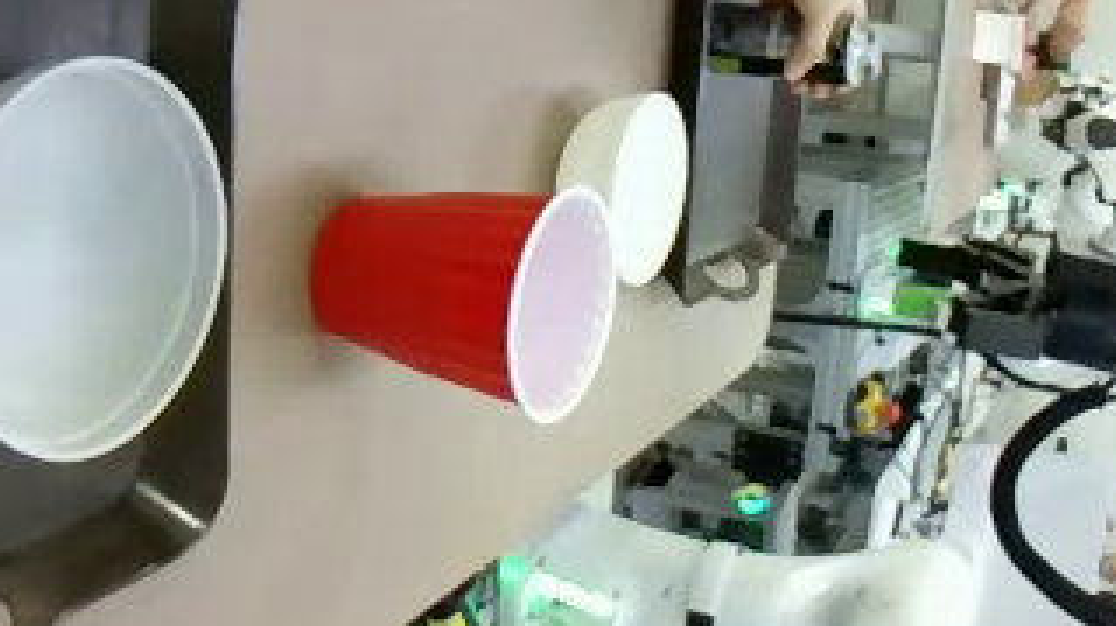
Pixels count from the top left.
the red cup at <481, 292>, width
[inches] Roughly 3 in.
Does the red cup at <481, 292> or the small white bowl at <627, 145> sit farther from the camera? The small white bowl.
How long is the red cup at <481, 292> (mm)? Roughly 130 mm.
